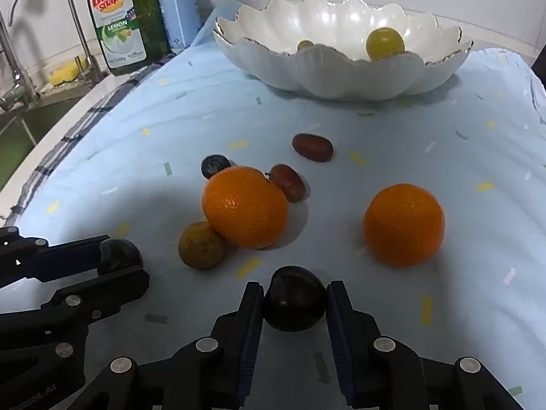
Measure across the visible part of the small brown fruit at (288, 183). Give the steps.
Actual size ≈ 2.9 cm
Edge pixels: (273, 166), (303, 198)
Size in pixels = √((303 − 273)² + (198 − 166)²) = 44 px
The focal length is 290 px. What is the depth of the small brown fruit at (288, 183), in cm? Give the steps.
Depth = focal length × actual size / size in pixels = 290 × 2.9 / 44 = 19.1 cm
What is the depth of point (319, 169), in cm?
20.2
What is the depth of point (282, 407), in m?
0.11
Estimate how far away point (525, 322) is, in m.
0.12
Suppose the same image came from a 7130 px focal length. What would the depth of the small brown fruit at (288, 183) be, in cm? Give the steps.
Depth = focal length × actual size / size in pixels = 7130 × 2.9 / 44 = 469.9 cm
